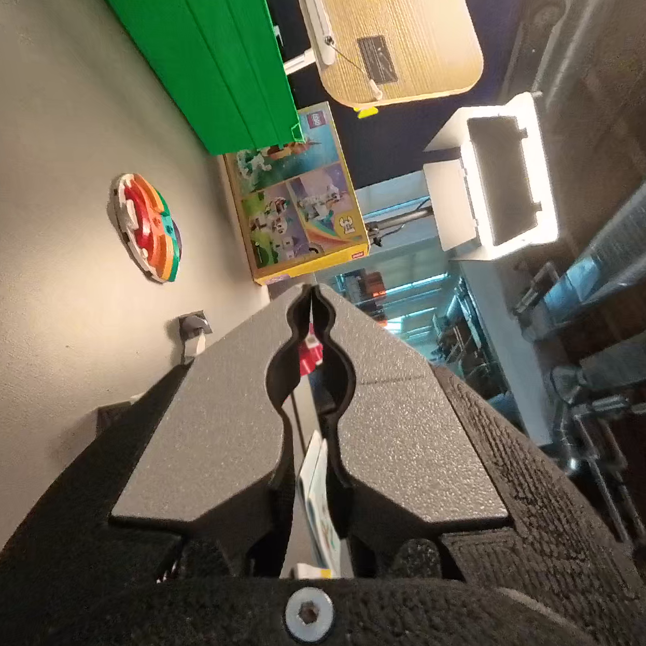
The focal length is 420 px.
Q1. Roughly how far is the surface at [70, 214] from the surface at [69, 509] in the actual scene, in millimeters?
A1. 149 mm.

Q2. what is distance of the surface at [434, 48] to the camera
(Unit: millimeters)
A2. 584 mm.

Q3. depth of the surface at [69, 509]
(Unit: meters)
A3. 0.065 m.

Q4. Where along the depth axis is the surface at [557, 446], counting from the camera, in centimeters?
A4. 463.0 cm.

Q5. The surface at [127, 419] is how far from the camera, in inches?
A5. 3.2 in.

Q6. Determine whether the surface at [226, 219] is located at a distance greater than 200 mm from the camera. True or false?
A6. True.

